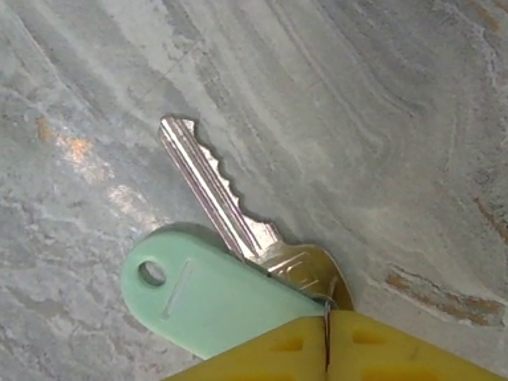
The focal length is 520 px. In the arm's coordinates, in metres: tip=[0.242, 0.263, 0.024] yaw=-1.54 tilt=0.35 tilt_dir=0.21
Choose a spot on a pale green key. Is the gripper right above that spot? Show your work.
Pale green key: pixel (206, 291)
Going straight down, the gripper lands at: (329, 321)
Offset right in the image: about -0.025 m
Offset up in the image: about 0.006 m
Image right, in the arm's axes = (cos(yaw), sin(yaw)) = (cos(-1.54), sin(-1.54)) = (0.031, -1.000)
Image up, in the arm's axes = (-sin(yaw), cos(yaw)) = (1.000, 0.031)
Move = offset right * image right + offset up * image up = -0.025 * (0.031, -1.000) + 0.006 * (1.000, 0.031) = (0.005, 0.025) m
Target = tip + move = (0.242, 0.263) + (0.005, 0.025) = (0.247, 0.288) m
Distance to move = sqrt(0.005^2 + 0.025^2) = 0.025 m
Lined up (within 0.02 m)? 0.025 >= 0.02, so no
